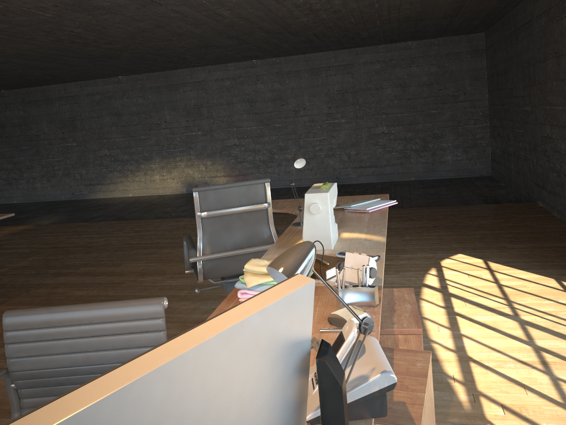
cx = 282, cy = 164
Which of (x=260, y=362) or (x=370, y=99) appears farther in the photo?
(x=370, y=99)

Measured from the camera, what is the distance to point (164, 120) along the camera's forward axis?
10329 millimetres

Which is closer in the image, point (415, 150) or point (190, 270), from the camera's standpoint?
point (190, 270)

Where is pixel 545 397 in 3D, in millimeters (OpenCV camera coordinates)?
(1178, 1041, 2187)

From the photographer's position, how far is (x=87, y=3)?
4370 millimetres

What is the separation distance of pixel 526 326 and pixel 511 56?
5.09 meters

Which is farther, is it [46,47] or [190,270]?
[46,47]

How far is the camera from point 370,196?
11.3ft

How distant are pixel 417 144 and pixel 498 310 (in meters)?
6.36

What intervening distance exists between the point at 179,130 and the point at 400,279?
289 inches

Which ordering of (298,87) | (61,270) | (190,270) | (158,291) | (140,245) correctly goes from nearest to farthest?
1. (190,270)
2. (158,291)
3. (61,270)
4. (140,245)
5. (298,87)

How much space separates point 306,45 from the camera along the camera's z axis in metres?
8.26

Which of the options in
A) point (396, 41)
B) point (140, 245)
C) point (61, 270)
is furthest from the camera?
point (396, 41)

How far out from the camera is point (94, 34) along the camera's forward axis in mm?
5729

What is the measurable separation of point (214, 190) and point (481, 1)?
4.74 m

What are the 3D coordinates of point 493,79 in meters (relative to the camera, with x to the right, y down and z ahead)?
(3.55, -1.44, 8.22)

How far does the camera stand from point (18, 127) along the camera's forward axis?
11.2 m

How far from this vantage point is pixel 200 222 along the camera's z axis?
2.70 m

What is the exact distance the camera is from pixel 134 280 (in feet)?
14.5

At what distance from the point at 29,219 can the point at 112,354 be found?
28.0ft

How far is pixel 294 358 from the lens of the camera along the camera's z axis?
0.69m

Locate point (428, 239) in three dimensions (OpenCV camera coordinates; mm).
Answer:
(1463, 745, 4900)

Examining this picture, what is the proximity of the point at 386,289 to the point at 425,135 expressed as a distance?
295 inches
